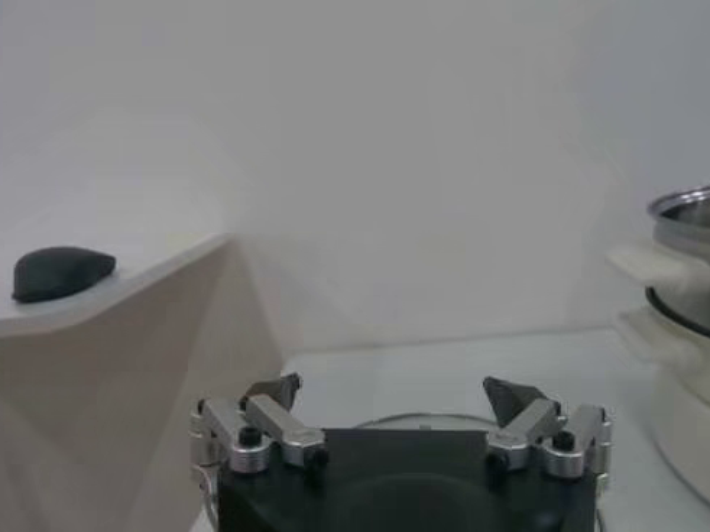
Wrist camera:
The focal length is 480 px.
Checking: how far is the spot at (343,166) from the spot at (587,46) (cm)? A rough figure will do.

About 34 centimeters.

For the log: distance between the spot at (127,325) and the spot at (657,35) (cm)? A rough figure will do.

About 85 centimeters.

Using depth, how far is the spot at (626,38) from the spot at (3,389) (cm)? A rough figure will do.

About 111 centimeters.

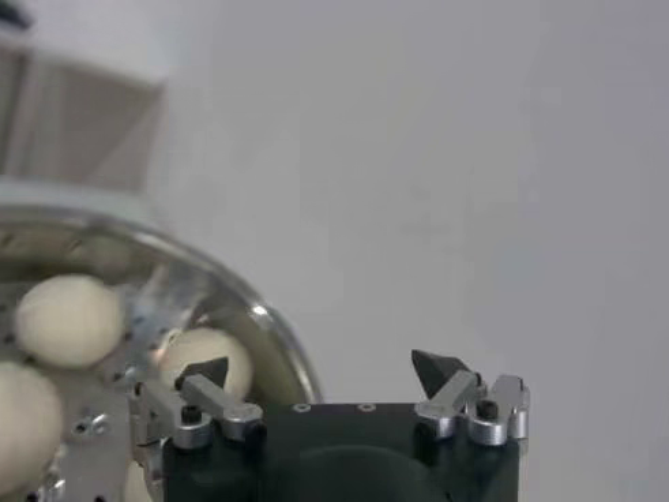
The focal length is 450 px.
Checking: how far is the spot at (303,66) from the spot at (233,482) (cm)? A rough figure will do.

About 58 centimeters.

For the log: distance between the spot at (109,218) and the spot at (455,333) (cm)? A rough figure will do.

About 35 centimeters.

Using depth, how far is the spot at (468,33) from the spot at (55,379) (cm)? A rough figure will do.

About 50 centimeters.

